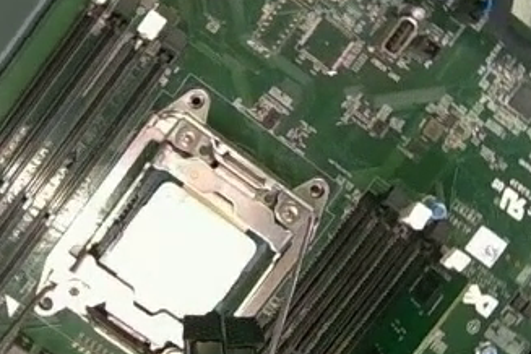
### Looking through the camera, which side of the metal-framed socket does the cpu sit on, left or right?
left

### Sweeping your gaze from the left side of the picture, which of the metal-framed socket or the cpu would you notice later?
the metal-framed socket

